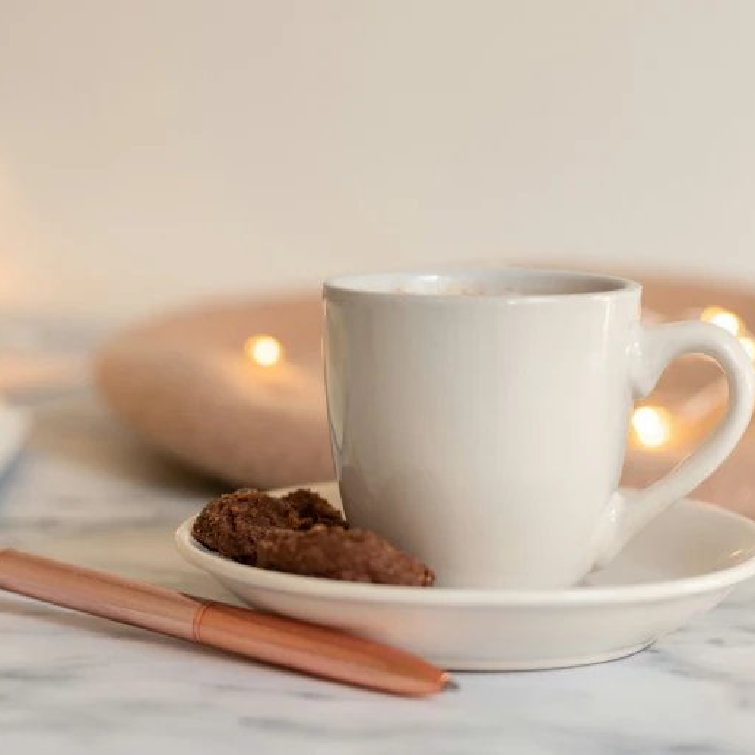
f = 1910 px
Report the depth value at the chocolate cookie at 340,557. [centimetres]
~37.9 cm
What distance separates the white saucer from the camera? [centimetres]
~37.1 cm
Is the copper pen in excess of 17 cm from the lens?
yes
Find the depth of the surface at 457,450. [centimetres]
~39.5 cm
